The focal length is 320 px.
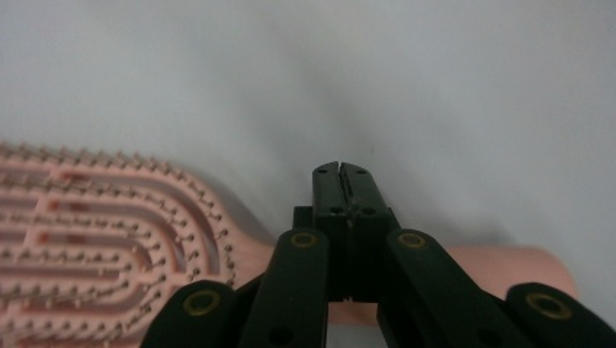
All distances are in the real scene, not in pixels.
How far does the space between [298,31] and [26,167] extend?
10.7cm

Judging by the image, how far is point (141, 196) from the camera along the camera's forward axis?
0.331ft

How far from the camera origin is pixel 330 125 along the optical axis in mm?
123

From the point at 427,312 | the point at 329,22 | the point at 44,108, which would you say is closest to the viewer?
the point at 427,312

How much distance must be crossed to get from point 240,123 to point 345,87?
4.4cm

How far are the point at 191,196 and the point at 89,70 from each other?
0.208ft

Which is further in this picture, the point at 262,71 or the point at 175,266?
the point at 262,71

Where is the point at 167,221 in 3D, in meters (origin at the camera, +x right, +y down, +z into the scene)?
(-0.041, 0.014, 0.093)

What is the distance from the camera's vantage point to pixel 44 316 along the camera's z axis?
0.084 meters

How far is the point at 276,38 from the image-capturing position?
4.96 inches

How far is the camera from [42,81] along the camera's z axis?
0.108 meters

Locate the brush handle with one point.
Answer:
(509, 273)

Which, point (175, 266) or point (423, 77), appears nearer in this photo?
point (175, 266)

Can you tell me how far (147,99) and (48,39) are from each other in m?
0.040

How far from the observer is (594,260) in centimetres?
13.1

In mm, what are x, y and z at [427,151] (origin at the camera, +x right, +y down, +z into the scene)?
(49, -9, 128)

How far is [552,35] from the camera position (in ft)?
0.497

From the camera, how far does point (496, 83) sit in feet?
0.460
